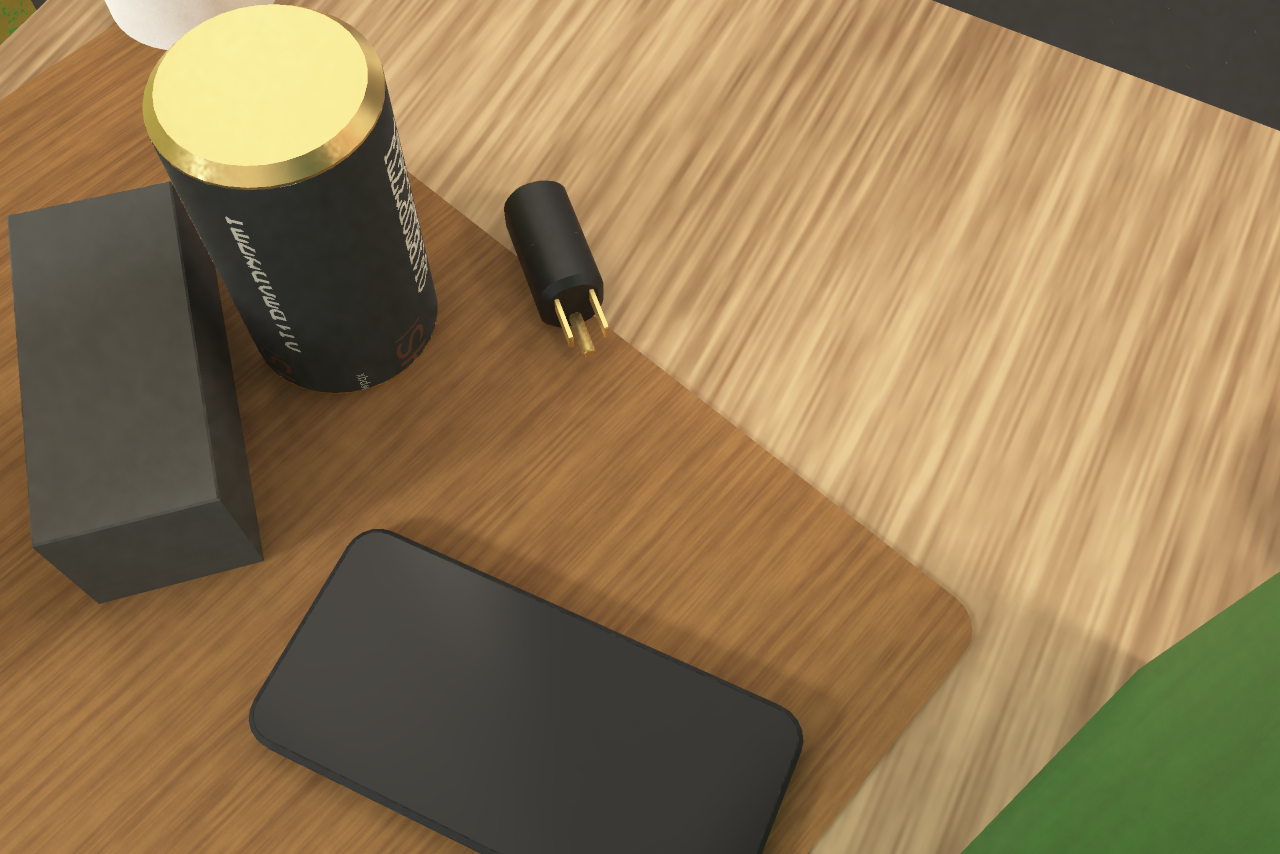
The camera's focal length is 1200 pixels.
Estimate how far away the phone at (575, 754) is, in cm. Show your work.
Physical size: about 15.7 cm
Edges: (297, 630), (766, 840)
Size in pixels = sqrt((766 - 297)^2 + (840 - 630)^2) = 514 px
Distance from the camera = focal length * physical size / size in pixels = 1200 * 15.7 / 514 = 36.7 cm
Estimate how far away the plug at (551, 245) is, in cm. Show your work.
Physical size: about 6.6 cm
Edges: (528, 184), (592, 354)
Size in pixels = sqrt((592 - 528)^2 + (354 - 184)^2) = 182 px
Distance from the camera = focal length * physical size / size in pixels = 1200 * 6.6 / 182 = 43.5 cm
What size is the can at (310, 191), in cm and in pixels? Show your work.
Physical size: about 13.0 cm
Edges: (222, 14), (401, 372)
Size in pixels = sqrt((401 - 222)^2 + (372 - 14)^2) = 400 px
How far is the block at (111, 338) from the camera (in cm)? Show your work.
Physical size: about 13.0 cm
Edges: (88, 199), (154, 589)
Size in pixels = sqrt((154 - 88)^2 + (589 - 199)^2) = 396 px
Distance from the camera = focal length * physical size / size in pixels = 1200 * 13.0 / 396 = 39.4 cm
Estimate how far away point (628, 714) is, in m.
0.365
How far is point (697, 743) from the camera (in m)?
0.361
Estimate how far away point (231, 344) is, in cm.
43.0
